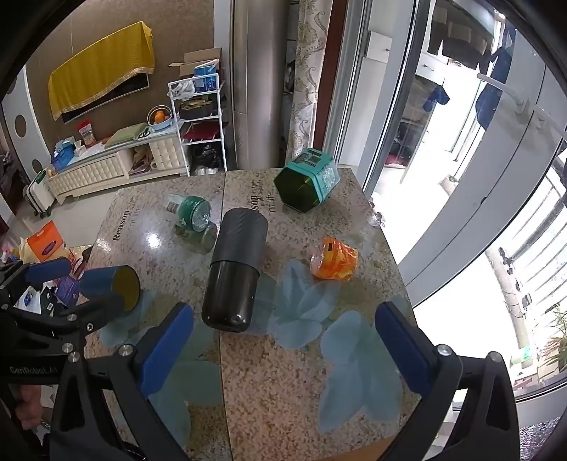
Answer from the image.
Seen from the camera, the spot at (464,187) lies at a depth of 0.410 m.
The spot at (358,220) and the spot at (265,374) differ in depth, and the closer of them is the spot at (265,374).
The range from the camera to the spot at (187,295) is 0.321 m.
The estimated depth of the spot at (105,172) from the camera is 1.375 m.
